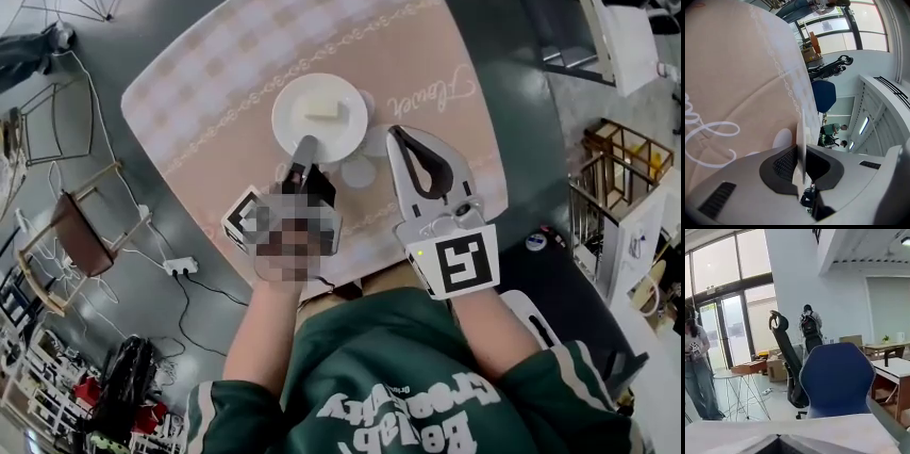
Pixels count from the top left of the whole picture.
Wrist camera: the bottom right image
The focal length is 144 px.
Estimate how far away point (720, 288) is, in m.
3.693
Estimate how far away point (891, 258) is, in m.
2.642
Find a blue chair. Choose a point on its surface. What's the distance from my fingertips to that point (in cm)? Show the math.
Where the fingertips would meet: at (773, 431), depth: about 10.7 cm
Blue chair: at (836, 381), depth: about 84.5 cm
Forward = object depth - fingertip depth = 84.5 - 10.7 = 73.8 cm
Right of the fingertips: about 33.7 cm
Down from the fingertips: about 5.9 cm
Straight-line distance = sqrt(forward^2 + right^2 + down^2) = sqrt(73.8^2 + 33.7^2 + 5.9^2) = 81.3 cm
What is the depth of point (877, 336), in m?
3.361
